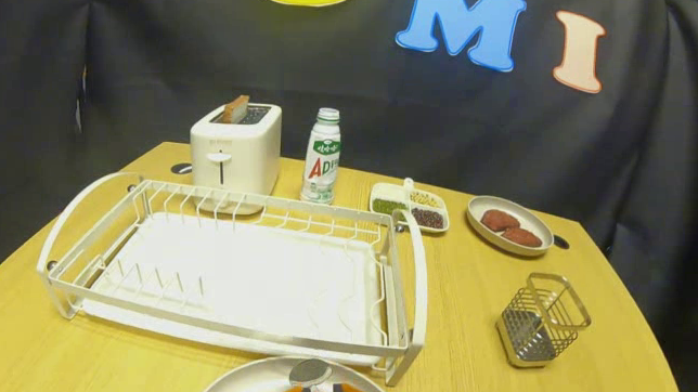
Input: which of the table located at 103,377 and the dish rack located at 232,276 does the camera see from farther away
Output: the dish rack
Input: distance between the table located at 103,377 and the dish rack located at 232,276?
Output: 8.5 inches
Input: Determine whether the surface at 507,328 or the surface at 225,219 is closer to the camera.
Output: the surface at 507,328
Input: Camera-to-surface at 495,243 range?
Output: 24.8 inches
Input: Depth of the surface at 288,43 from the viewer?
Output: 32.3 inches
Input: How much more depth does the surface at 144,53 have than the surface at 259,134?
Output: 11.3 inches
